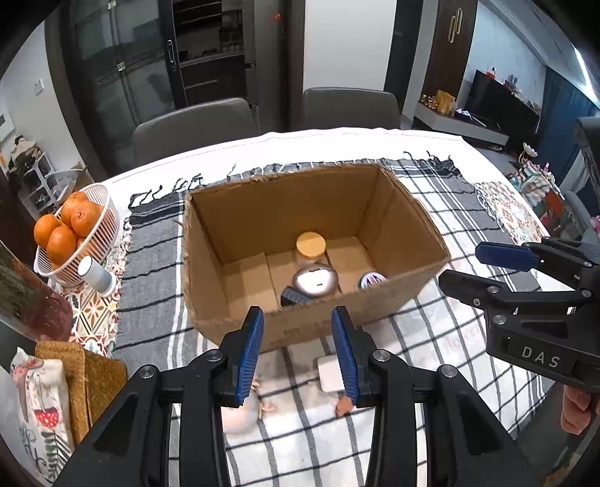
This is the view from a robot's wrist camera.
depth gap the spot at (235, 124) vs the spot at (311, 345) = 274 mm
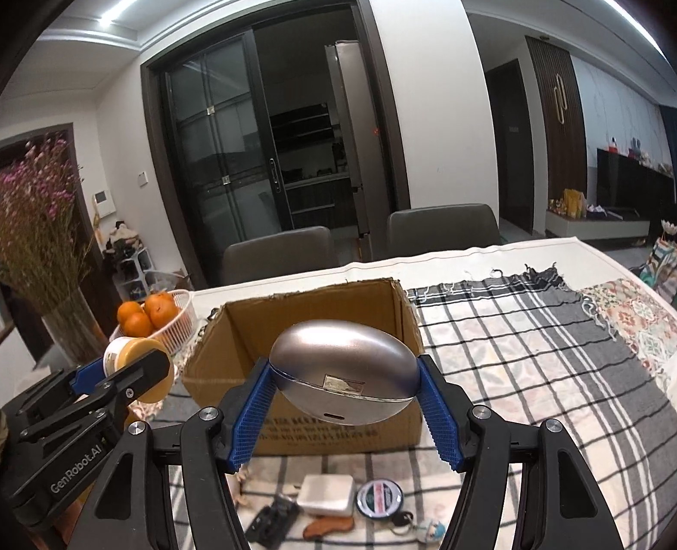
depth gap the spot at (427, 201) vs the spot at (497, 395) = 1171 mm
